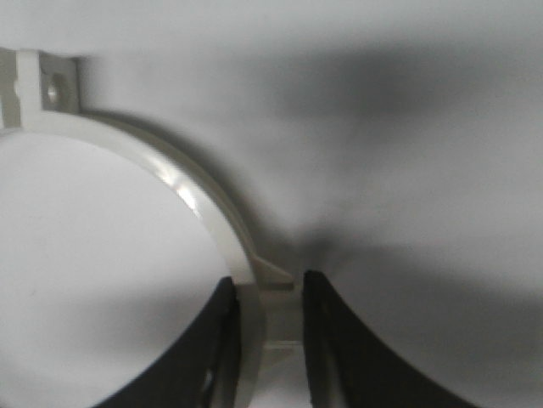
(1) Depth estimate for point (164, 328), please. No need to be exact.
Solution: 14 cm
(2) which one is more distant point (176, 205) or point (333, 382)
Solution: point (176, 205)
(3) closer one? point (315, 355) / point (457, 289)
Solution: point (315, 355)
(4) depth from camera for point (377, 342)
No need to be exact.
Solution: 8 cm
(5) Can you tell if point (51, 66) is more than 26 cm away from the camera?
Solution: no
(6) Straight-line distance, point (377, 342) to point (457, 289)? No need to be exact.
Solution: 6 cm
